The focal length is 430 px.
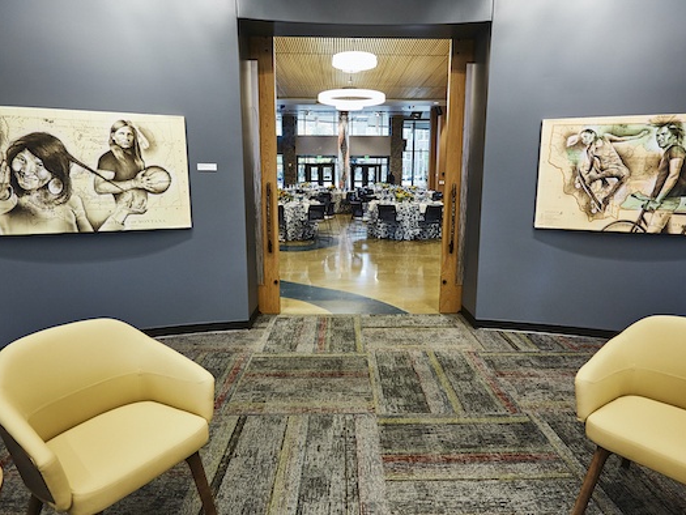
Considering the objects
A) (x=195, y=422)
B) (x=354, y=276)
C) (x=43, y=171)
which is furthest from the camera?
(x=354, y=276)

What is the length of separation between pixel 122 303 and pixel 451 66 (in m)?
3.74

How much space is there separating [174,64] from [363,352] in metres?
2.83

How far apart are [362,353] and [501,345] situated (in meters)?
1.21

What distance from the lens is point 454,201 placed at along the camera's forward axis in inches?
174

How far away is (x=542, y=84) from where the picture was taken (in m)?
3.62

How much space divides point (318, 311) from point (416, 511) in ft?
9.62

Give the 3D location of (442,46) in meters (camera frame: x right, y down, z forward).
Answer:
(1.55, -3.29, 6.74)

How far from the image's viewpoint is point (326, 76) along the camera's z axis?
9.31m

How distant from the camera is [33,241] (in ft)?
11.2

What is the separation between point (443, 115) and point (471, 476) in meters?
14.3

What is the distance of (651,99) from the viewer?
11.1ft

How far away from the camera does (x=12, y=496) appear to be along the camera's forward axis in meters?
1.95

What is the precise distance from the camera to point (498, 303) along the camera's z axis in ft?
13.3

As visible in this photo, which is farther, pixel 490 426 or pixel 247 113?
pixel 247 113

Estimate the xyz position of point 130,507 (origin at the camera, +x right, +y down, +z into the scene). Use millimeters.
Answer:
(-915, 1077, 1884)

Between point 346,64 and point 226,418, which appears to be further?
point 346,64

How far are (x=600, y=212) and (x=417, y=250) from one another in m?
4.74

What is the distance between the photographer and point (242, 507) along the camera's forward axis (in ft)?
6.17

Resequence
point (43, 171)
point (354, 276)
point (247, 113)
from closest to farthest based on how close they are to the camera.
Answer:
point (43, 171) < point (247, 113) < point (354, 276)

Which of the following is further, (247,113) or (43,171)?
(247,113)

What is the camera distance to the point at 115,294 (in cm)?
374

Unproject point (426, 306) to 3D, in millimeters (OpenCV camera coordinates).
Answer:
(940, 549, 4848)
